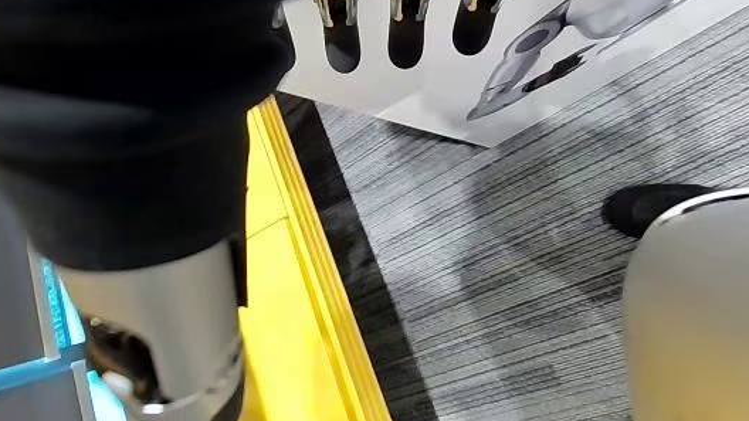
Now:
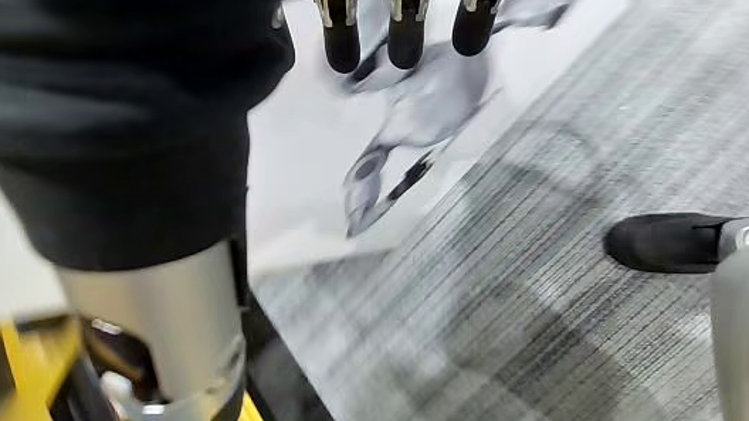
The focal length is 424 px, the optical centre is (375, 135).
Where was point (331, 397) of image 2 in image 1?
[387, 260]
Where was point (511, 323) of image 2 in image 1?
[589, 249]
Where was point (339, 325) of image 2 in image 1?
[411, 204]
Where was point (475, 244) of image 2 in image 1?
[576, 165]
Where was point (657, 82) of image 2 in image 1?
out of view
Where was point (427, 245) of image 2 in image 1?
[523, 153]
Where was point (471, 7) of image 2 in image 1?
on the gripper
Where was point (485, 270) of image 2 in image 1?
[579, 192]
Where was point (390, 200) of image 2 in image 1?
[519, 92]
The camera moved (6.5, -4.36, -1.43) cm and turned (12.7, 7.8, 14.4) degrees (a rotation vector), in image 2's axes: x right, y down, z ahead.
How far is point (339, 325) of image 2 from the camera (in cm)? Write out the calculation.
Same point in image 1: (411, 204)
Lens distortion: small
Without the rotation = (411, 204) rotated by (-12.7, -7.8, -14.4) degrees = (383, 300)
Disparity in x = 383 - 339 = 44 px
Pixels from centre = 383 - 375 = 8 px
Depth = (focal length * move right - pixels from centre * move ahead) / disparity = (424 * 6.5 - 8 * (-1.43)) / 44 = (2756 - (-11.44)) / 44 = 2767.44 / 44 = 62.9 cm
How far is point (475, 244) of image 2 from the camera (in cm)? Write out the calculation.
Same point in image 1: (576, 165)
Lens distortion: small
Without the rotation = (576, 165) rotated by (-12.7, -7.8, -14.4) degrees = (527, 214)
Disparity in x = 527 - 475 = 52 px
Pixels from centre = 527 - 375 = 152 px
Depth = (focal length * move right - pixels from centre * move ahead) / disparity = (424 * 6.5 - 152 * (-1.43)) / 52 = (2756 - (-217.36)) / 52 = 2973.36 / 52 = 57.2 cm
